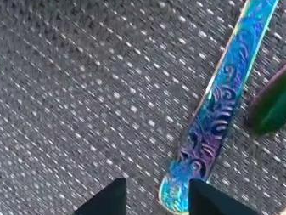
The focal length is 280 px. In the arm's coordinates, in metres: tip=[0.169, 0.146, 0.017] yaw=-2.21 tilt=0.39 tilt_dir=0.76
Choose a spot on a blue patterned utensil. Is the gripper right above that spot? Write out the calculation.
Blue patterned utensil: at (221, 121)
Where the gripper would land: (179, 176)
Error right in the image ≈ 0.015 m
Error up in the image ≈ 0.026 m
Image right, in the arm's axes = (cos(yaw), sin(yaw)) = (cos(-2.21), sin(-2.21)) = (-0.597, -0.803)
Image up, in the arm's axes = (-sin(yaw), cos(yaw)) = (0.803, -0.597)
Move = error right × image right + error up × image up = 0.015 × (-0.597, -0.803) + 0.026 × (0.803, -0.597) = (0.012, -0.028) m
Target = tip + move = (0.169, 0.146) + (0.012, -0.028) = (0.181, 0.118) m
Length of the move = √(0.012² + (-0.028)²) = 0.030 m
Lined up (within 0.02 m)? 0.030 ≥ 0.02, so no
